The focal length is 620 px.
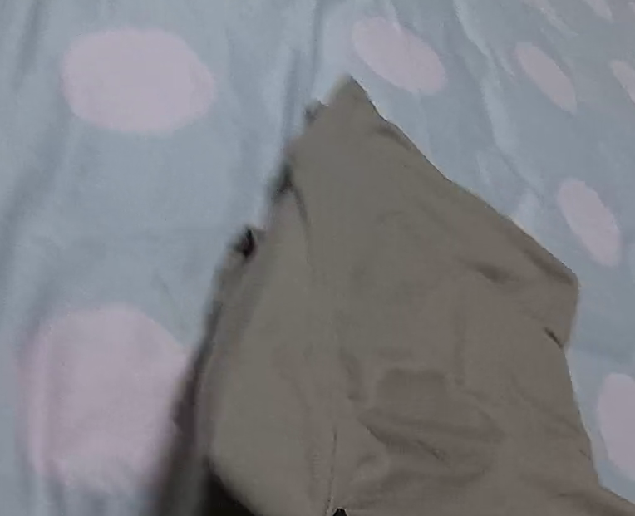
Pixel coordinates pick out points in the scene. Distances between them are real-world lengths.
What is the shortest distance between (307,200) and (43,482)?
0.531ft

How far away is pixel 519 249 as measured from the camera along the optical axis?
1.091 ft

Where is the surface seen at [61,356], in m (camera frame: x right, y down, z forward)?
(-0.093, 0.033, 0.209)

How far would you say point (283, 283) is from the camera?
24.1 centimetres

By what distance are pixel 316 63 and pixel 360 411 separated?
0.706 ft

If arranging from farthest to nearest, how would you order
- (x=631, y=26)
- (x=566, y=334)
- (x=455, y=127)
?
(x=631, y=26), (x=455, y=127), (x=566, y=334)

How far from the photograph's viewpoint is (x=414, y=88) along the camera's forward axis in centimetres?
37.7

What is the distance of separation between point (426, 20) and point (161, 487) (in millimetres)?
366

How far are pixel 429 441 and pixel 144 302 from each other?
0.392 feet

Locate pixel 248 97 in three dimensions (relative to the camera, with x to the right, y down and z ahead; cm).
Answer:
(-3.4, -8.2, 30.4)

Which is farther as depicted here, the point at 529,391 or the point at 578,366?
the point at 578,366

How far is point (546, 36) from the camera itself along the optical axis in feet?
1.753

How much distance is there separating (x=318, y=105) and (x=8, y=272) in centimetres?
18.1

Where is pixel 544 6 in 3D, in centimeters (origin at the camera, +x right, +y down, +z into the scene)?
(23.1, -27.0, 57.6)

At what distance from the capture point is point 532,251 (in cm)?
33.5

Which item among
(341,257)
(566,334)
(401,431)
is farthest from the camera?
(566,334)

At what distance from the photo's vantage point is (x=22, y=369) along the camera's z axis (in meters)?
0.201

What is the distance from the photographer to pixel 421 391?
219 millimetres

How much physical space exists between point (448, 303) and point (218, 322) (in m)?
0.114

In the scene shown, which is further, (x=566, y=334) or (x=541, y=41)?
(x=541, y=41)

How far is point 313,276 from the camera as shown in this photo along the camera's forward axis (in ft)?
0.835

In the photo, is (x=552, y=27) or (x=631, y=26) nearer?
(x=552, y=27)

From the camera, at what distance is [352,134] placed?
0.316 metres
